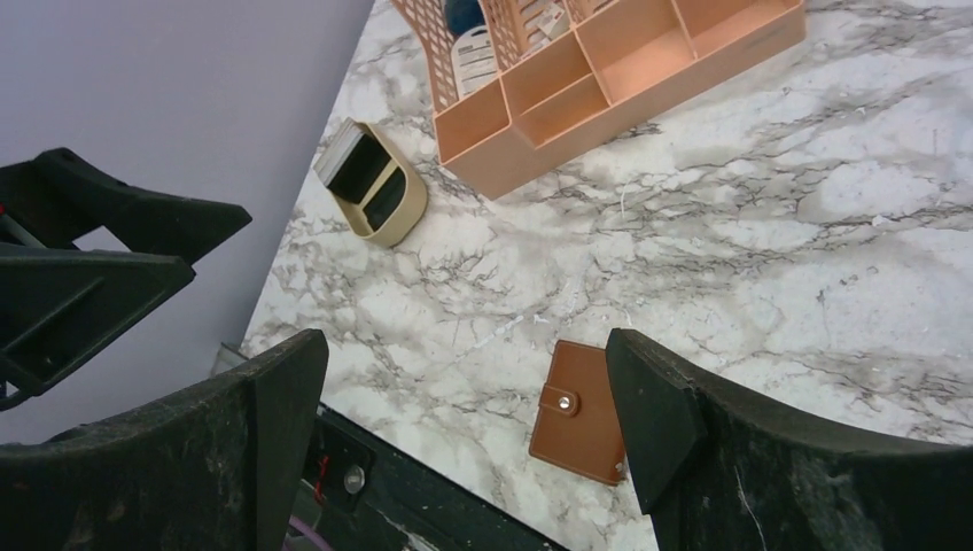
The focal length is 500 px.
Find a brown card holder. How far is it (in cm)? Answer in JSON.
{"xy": [576, 441], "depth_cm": 41.1}
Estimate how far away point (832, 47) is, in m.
0.40
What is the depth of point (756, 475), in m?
0.07
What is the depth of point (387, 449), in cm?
54.2
